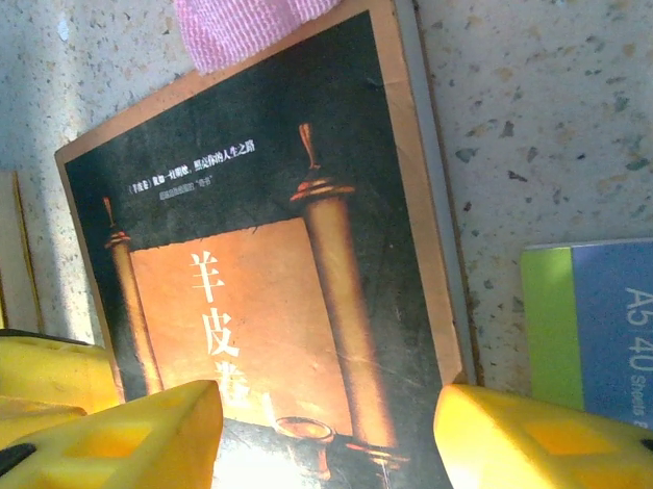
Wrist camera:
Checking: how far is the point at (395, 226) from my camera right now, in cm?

8.7

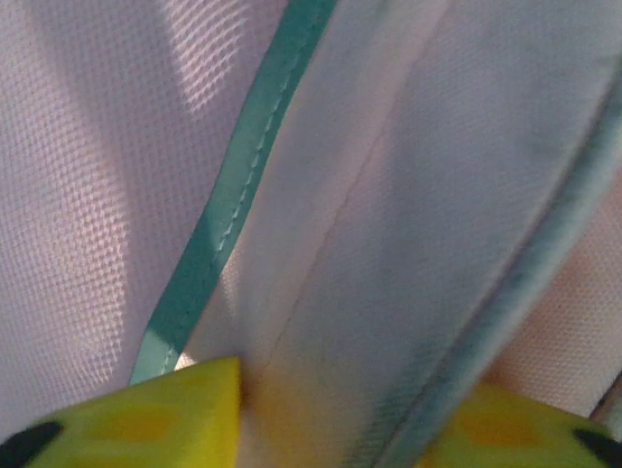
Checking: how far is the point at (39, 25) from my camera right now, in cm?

9.3

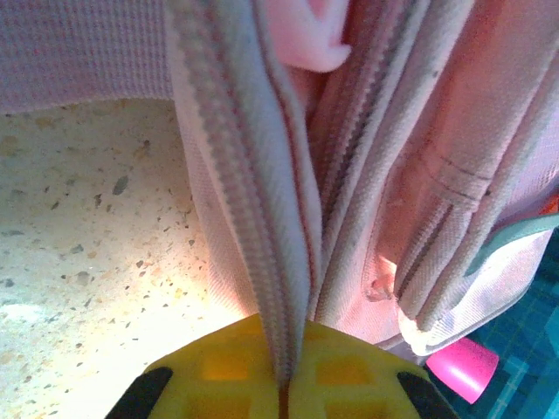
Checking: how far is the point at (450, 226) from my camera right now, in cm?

9.8

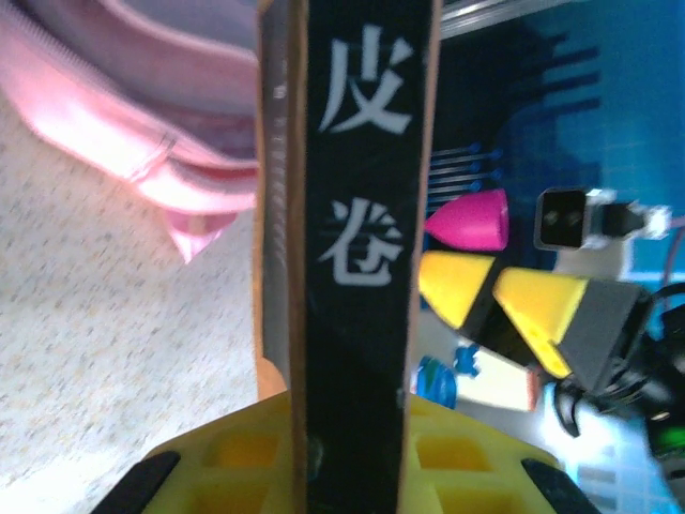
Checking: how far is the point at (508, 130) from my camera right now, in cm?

76.6

